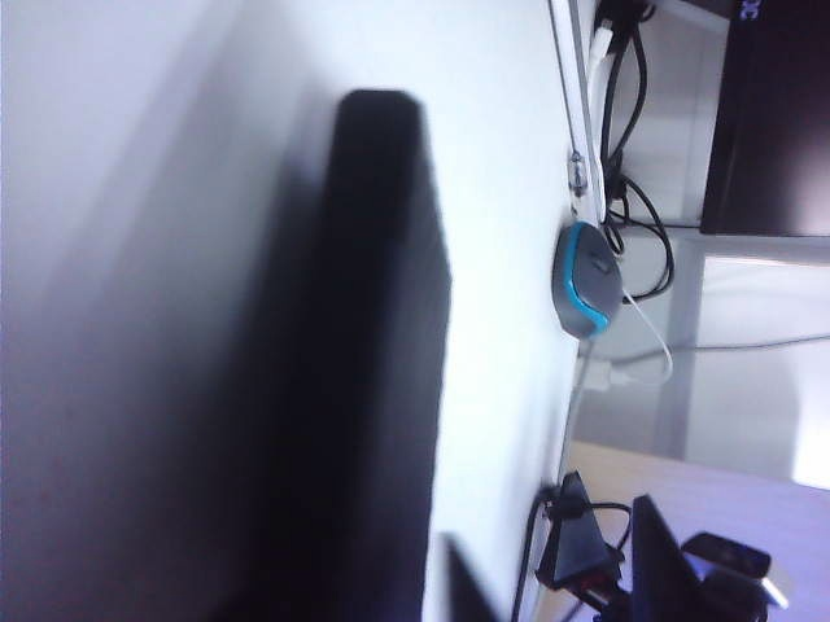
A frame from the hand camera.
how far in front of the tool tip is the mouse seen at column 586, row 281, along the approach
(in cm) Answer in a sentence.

The remaining forward travel before the fingers are even with the mouse seen at column 586, row 281 is 30.1 cm.

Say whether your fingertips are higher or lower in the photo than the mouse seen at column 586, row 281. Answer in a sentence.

In the photo, the fingertips appear lower than the mouse seen at column 586, row 281.

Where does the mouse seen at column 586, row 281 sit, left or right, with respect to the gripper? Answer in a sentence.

To grasp the mouse seen at column 586, row 281, the jaws have to slide right.

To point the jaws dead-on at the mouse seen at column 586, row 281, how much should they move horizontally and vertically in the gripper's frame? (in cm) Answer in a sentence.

The gripper should go 11.7 cm to the right and 9.8 cm down.

